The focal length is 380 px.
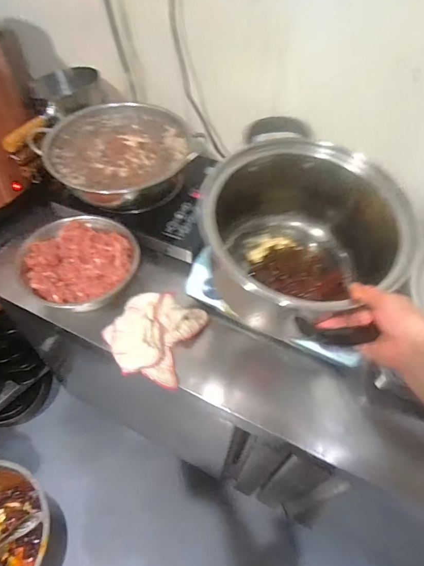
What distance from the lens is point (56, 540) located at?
431 mm

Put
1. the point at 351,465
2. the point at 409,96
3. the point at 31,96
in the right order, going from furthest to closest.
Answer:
the point at 31,96 > the point at 409,96 > the point at 351,465

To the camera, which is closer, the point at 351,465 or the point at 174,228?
the point at 351,465

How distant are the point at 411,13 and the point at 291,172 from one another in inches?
13.08

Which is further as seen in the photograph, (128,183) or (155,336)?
(128,183)

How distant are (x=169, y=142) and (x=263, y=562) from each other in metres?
1.231

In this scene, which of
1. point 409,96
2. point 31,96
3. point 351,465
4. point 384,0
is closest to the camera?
point 351,465

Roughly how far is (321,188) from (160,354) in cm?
37.1

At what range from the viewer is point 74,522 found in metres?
1.176

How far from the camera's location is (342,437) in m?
0.599

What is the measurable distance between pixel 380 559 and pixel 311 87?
127.1cm

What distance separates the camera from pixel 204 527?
1.160m

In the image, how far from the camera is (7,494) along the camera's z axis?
0.477 meters

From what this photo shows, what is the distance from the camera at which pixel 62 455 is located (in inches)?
50.12

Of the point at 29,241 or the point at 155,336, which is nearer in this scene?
the point at 155,336

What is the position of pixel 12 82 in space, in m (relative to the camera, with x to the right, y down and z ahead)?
(-0.420, -0.403, 0.824)

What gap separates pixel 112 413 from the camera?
1300 millimetres

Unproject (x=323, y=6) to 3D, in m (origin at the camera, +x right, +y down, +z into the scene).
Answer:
(0.188, -0.465, 0.740)

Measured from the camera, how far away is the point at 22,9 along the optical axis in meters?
1.042

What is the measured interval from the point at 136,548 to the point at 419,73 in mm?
1443

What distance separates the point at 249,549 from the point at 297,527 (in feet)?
0.569

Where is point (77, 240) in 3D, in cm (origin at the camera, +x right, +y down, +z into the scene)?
(-27.7, -7.7, 76.8)

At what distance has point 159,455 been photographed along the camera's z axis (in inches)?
49.11
